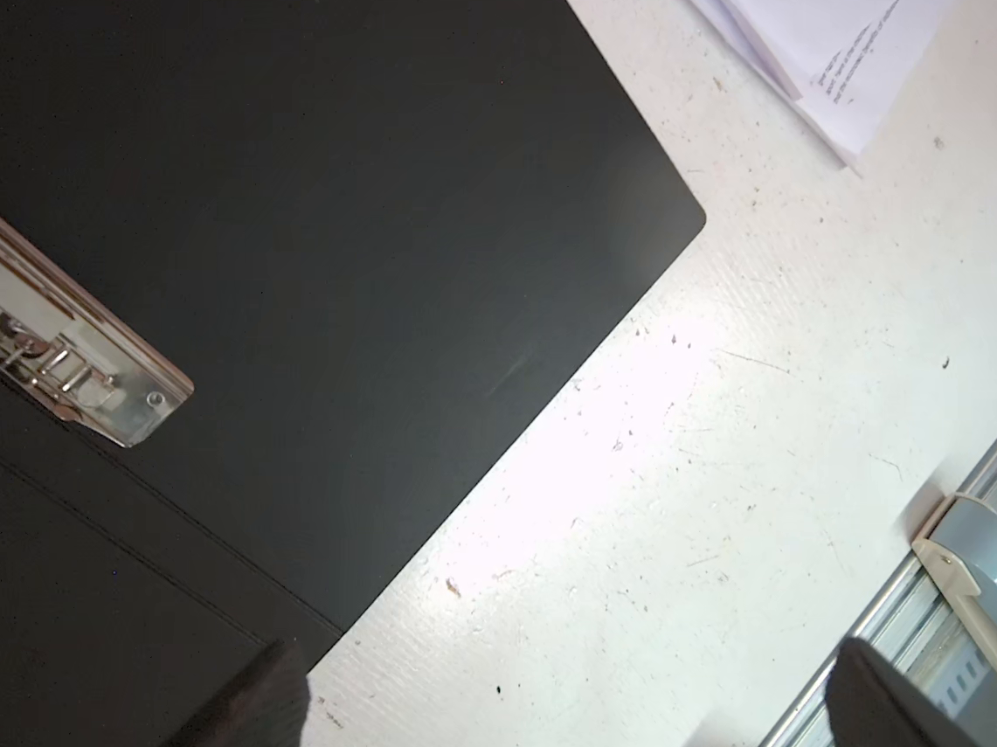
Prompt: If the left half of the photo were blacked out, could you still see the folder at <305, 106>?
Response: no

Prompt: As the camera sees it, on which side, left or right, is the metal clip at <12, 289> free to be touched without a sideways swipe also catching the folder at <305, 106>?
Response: left

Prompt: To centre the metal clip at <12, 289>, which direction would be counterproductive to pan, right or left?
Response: right

